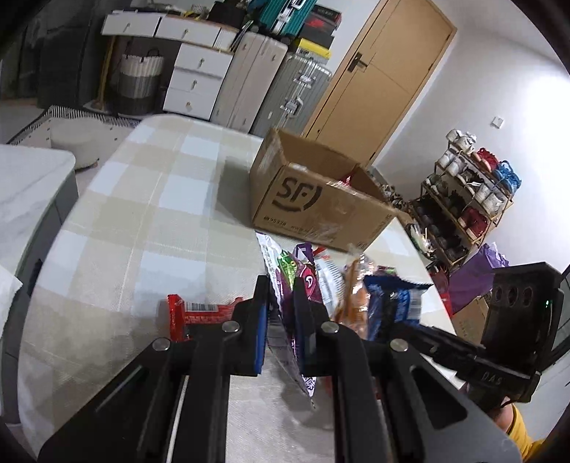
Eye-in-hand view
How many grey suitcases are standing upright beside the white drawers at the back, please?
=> Two suitcases.
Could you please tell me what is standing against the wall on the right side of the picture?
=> It is a rack filled with shoes.
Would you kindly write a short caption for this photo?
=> A black robotic gripper reaches over colourful packets on a pale tabletop.
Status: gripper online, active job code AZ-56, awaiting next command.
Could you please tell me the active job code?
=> The active job code is AZ-56.
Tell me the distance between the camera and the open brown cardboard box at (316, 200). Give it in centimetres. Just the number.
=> 31.6
